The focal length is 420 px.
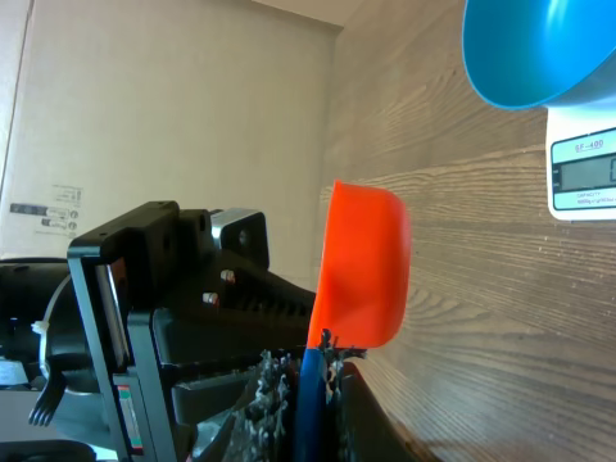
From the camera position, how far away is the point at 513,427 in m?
0.368

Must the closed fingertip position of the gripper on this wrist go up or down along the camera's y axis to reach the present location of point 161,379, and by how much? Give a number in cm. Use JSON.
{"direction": "down", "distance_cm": 1.8}

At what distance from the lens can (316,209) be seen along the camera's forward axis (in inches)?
39.98

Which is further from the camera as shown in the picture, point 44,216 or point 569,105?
point 44,216

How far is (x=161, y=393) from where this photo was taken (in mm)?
150

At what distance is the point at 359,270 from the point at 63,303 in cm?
11.6

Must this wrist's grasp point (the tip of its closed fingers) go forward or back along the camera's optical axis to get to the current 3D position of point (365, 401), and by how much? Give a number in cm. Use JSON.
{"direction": "back", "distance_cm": 2.3}

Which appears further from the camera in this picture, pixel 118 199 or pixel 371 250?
pixel 118 199

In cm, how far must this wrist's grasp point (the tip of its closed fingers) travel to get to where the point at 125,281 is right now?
8.8

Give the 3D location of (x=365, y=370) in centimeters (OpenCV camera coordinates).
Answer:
(9.3, 22.6, 67.5)

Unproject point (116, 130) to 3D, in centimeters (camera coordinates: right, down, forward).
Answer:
(-39.7, -20.9, 87.2)

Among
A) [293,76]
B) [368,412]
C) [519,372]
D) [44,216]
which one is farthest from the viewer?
[293,76]

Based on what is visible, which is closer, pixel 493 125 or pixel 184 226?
pixel 184 226

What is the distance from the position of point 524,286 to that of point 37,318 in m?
0.368

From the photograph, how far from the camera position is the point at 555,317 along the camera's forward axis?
338 mm

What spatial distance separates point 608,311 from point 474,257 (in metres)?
0.157

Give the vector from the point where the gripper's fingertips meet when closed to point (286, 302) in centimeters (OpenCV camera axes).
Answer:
(-1.1, -0.4, 8.3)

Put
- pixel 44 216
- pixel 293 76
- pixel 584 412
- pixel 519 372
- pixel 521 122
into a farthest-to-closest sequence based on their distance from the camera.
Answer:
1. pixel 293 76
2. pixel 44 216
3. pixel 521 122
4. pixel 519 372
5. pixel 584 412

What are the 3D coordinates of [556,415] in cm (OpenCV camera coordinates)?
(20.1, 14.9, 32.9)

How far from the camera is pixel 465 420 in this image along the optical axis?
0.434 metres

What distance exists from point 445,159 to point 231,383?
433 mm

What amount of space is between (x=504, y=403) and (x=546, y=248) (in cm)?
15.1

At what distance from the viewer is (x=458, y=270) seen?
46.5 centimetres

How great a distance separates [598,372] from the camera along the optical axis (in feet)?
0.977

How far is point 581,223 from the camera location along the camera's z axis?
322mm

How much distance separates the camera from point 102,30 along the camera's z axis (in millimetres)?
856

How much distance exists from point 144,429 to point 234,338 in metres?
0.050
